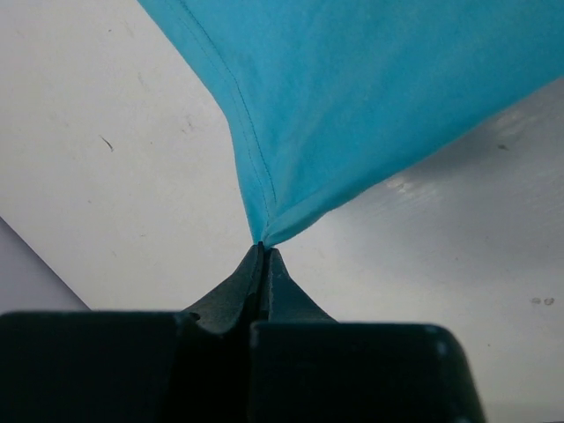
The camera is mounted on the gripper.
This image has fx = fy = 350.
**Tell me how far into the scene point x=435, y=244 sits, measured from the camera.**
18.1 centimeters

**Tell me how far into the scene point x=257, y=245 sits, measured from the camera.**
14.8 centimeters

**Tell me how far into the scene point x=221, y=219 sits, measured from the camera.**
23.7 centimeters

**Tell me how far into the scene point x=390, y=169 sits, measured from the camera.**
16.8 centimeters

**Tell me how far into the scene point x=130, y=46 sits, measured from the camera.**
20.0 centimeters

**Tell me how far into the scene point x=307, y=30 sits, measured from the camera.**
15.1 centimeters

